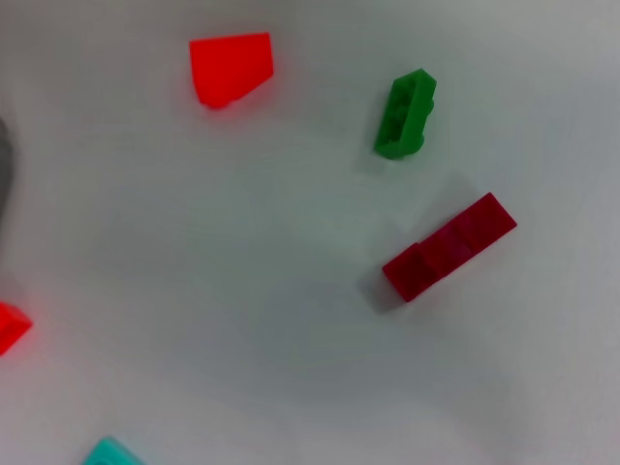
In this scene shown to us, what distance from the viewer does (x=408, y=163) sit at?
227mm

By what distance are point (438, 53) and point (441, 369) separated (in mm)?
125

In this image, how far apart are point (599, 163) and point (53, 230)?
0.207 metres

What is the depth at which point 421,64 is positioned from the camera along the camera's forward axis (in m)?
0.238

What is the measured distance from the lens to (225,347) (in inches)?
8.22

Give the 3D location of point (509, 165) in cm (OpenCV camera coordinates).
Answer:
(7.8, -2.7, 22.7)

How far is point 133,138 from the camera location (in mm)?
230

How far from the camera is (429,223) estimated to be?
0.221 metres

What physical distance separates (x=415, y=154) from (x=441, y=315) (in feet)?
0.204

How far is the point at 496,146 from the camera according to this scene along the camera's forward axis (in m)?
0.229

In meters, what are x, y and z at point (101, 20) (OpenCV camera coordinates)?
(-0.083, -0.088, 0.244)

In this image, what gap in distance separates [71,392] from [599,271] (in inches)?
7.54

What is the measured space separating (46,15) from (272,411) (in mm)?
183

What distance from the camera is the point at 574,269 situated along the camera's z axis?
0.216 meters

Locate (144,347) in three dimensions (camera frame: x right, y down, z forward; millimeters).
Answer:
(-56, 39, 209)

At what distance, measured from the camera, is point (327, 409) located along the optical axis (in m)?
0.203

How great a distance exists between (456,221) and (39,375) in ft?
0.510

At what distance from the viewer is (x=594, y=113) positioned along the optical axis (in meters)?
0.232
